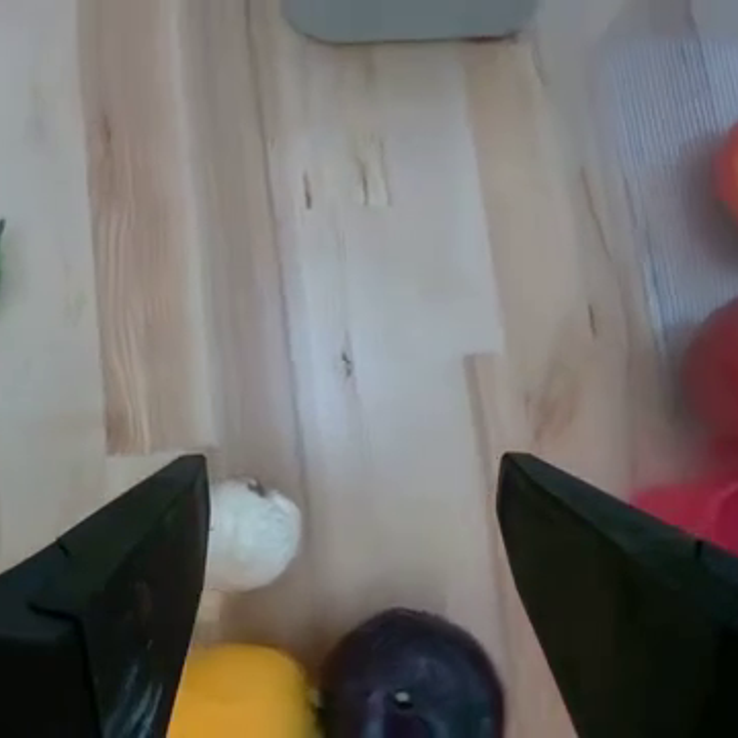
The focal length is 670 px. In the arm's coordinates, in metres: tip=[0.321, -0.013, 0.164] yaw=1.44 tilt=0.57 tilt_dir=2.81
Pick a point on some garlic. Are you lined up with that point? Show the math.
Garlic: at (247, 531)
Where the gripper would land: (271, 496)
Error right in the image ≈ -0.009 m
Error up in the image ≈ -0.012 m
Image right, in the arm's axes = (cos(yaw), sin(yaw)) = (cos(1.44), sin(1.44)) = (0.130, 0.991)
Image up, in the arm's axes = (-sin(yaw), cos(yaw)) = (-0.991, 0.130)
Move = error right * image right + error up * image up = -0.009 * (0.130, 0.991) + (-0.012) * (-0.991, 0.130) = (0.011, -0.010) m
Goal = tip + move = (0.321, -0.013) + (0.011, -0.010) = (0.332, -0.023) m
Length of the move = sqrt(0.011^2 + (-0.010)^2) = 0.015 m
Lined up (within 0.02 m)? 0.015 < 0.02, so yes
